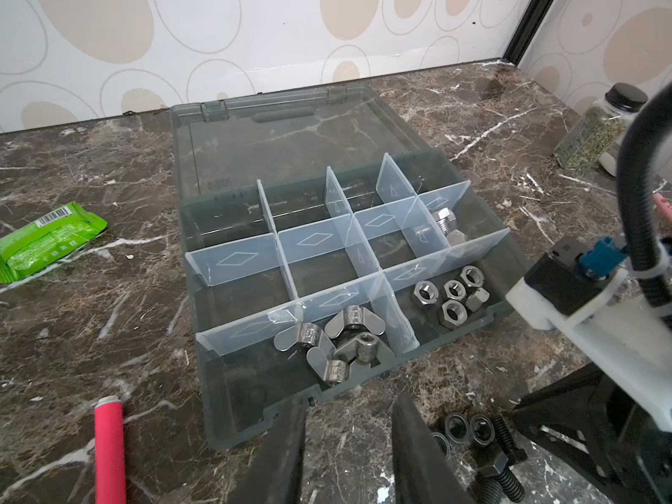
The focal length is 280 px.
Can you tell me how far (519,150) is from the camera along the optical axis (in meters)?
0.438

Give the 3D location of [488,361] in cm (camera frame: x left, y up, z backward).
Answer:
(-14.5, -9.7, -26.3)

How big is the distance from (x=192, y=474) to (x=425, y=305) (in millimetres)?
225

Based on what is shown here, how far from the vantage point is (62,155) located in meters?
0.353

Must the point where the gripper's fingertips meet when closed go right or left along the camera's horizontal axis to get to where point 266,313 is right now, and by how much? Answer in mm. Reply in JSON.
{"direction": "left", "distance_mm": 54}

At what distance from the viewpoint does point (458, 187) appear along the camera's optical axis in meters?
0.302

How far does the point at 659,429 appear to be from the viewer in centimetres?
13.1

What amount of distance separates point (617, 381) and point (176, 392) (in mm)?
291

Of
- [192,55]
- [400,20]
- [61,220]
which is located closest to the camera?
[61,220]

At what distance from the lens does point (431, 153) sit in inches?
13.44

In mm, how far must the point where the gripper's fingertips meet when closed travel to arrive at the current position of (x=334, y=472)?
158

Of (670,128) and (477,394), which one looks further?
(477,394)

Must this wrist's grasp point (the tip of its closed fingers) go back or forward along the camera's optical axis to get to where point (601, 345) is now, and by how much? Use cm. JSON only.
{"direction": "forward", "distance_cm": 5.3}

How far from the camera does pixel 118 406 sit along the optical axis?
0.714 ft

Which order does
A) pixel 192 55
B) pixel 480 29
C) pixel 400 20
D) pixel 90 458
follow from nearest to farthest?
pixel 90 458 < pixel 192 55 < pixel 400 20 < pixel 480 29

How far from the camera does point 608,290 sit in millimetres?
142

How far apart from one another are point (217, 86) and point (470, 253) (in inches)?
17.43

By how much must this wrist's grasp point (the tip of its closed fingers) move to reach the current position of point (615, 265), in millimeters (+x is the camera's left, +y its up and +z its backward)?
(-141, 44, -45)

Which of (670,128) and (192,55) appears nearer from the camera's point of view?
(670,128)

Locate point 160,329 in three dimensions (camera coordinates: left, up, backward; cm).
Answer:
(15.4, -6.3, -25.8)

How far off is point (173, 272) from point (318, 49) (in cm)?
41.2

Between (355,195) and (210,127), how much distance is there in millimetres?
224

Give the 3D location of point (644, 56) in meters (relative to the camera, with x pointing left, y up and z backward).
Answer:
(-0.539, 0.318, -0.464)

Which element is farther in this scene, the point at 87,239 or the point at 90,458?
the point at 87,239

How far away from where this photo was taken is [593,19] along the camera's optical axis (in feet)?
1.675

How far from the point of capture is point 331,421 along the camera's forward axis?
230 millimetres

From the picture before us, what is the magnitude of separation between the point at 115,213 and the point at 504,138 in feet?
1.796
